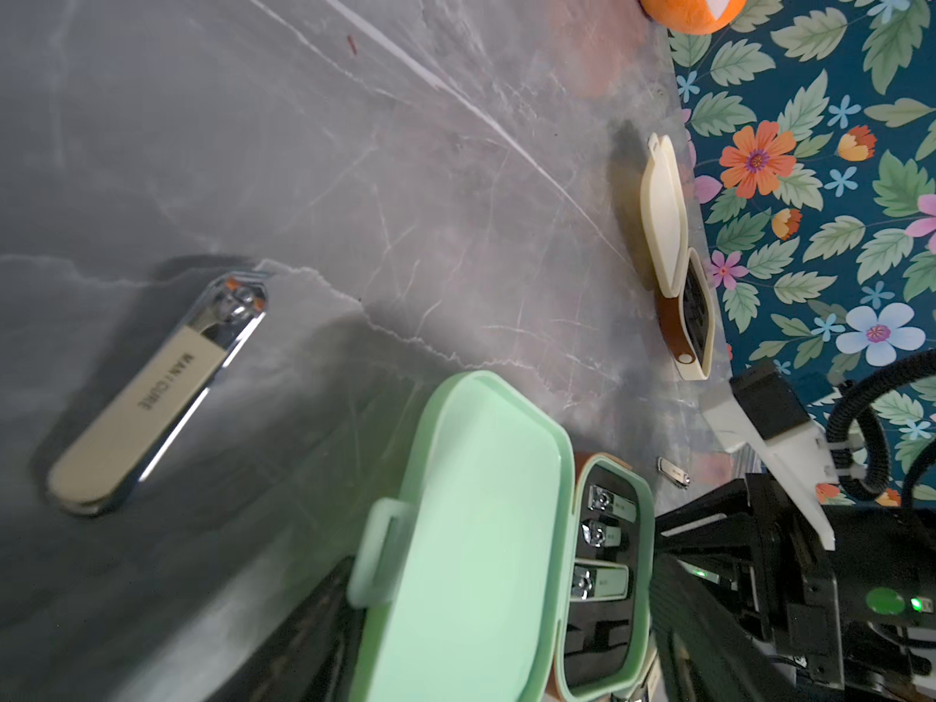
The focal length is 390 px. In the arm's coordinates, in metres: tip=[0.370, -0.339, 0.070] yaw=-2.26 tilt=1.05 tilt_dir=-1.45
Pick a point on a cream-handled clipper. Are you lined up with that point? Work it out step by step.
Cream-handled clipper: pixel (112, 457)
Where the gripper would land, going straight down: (430, 552)
Offset right in the image ≈ -0.070 m
Offset up in the image ≈ 0.027 m
Image right, in the arm's axes = (cos(yaw), sin(yaw)) = (cos(-2.26), sin(-2.26)) = (-0.636, -0.772)
Image up, in the arm's axes = (-sin(yaw), cos(yaw)) = (0.772, -0.636)
Move = offset right * image right + offset up * image up = -0.070 * (-0.636, -0.772) + 0.027 * (0.772, -0.636) = (0.065, 0.037) m
New position = tip + move = (0.370, -0.339) + (0.065, 0.037) = (0.435, -0.302) m
Length of the move = sqrt(0.065^2 + 0.037^2) = 0.075 m
Lined up (within 0.02 m)? 0.075 >= 0.02, so no
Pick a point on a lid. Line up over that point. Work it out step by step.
Lid: pixel (662, 196)
Where the gripper would land, going straight down: (430, 552)
Offset right in the image ≈ 0.213 m
Offset up in the image ≈ 0.212 m
Image right, in the arm's axes = (cos(yaw), sin(yaw)) = (cos(-2.26), sin(-2.26)) = (-0.636, -0.772)
Image up, in the arm's axes = (-sin(yaw), cos(yaw)) = (0.772, -0.636)
Move = offset right * image right + offset up * image up = 0.213 * (-0.636, -0.772) + 0.212 * (0.772, -0.636) = (0.028, -0.299) m
New position = tip + move = (0.370, -0.339) + (0.028, -0.299) = (0.398, -0.638) m
Length of the move = sqrt(0.028^2 + (-0.299)^2) = 0.300 m
Lined up before moving (within 0.02 m)? 0.300 >= 0.02, so no
